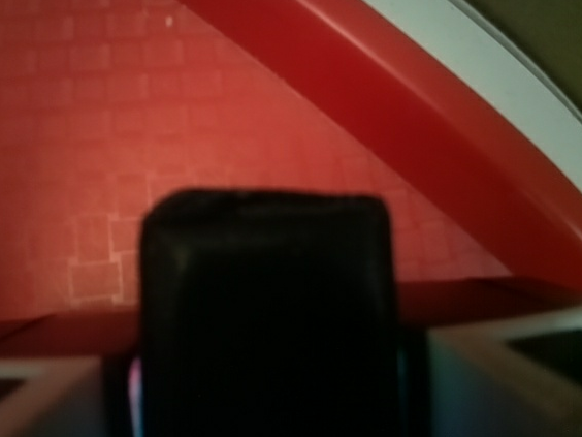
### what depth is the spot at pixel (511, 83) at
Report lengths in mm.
94 millimetres

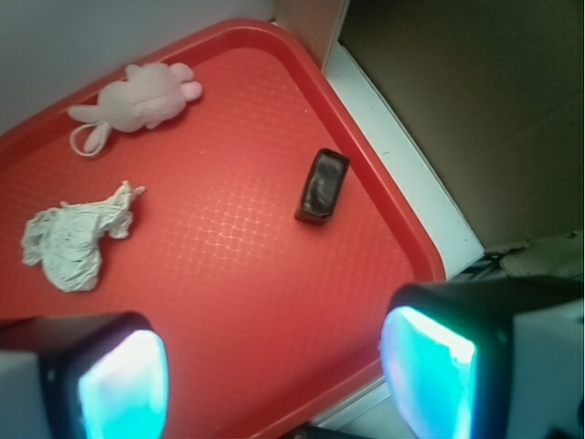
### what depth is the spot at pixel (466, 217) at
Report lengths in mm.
246 millimetres

